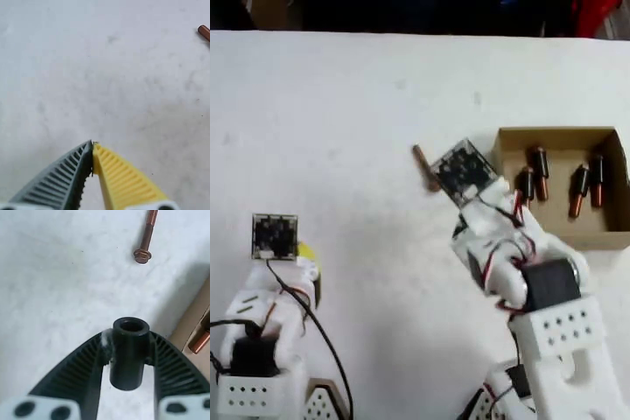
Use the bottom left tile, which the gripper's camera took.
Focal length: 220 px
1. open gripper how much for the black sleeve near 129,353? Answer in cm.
1.9 cm
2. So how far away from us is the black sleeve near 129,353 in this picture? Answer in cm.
11.6 cm
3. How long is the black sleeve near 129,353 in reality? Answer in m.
0.041 m
